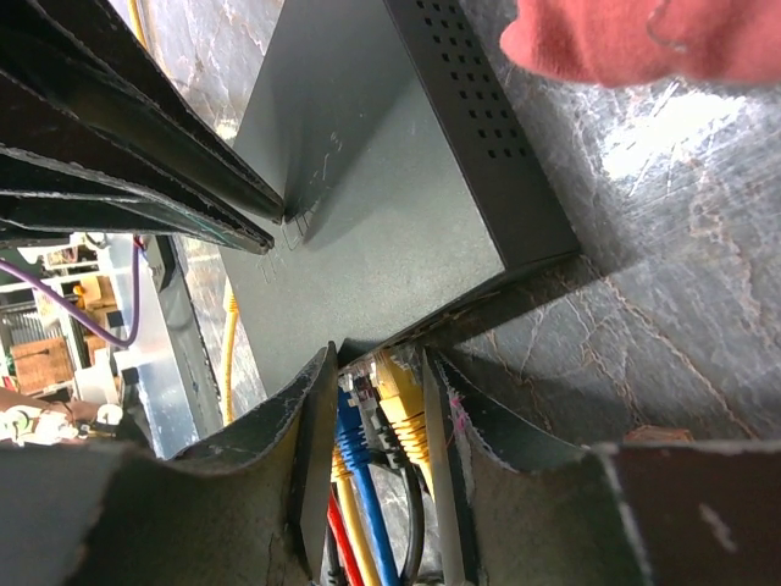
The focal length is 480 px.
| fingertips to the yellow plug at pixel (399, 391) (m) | 0.011 |
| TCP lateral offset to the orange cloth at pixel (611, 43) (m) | right by 0.030 |
